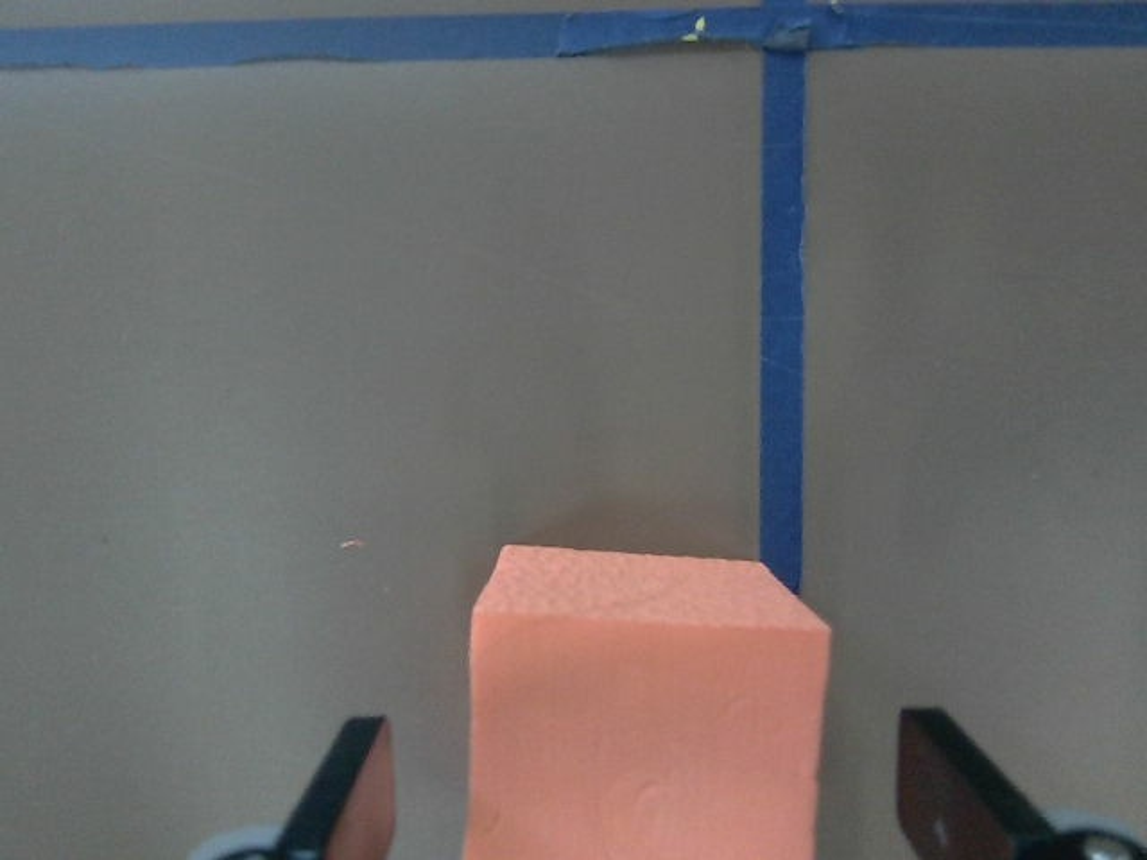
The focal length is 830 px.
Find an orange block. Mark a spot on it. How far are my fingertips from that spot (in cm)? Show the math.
Where the fingertips would meet: pixel (639, 732), depth ≈ 16.0 cm
Orange block: pixel (647, 688), depth ≈ 13.0 cm
Forward = object depth - fingertip depth = 13.0 - 16.0 = -3.0 cm
Right of the fingertips ≈ -0.1 cm
Down from the fingertips ≈ -1.8 cm
Distance = √(forward² + right² + down²) = √((-3.0)² + (-0.1)² + (-1.8)²) = 3.5 cm
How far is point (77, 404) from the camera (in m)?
0.186
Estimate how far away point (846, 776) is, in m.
0.191
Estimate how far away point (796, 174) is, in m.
0.183
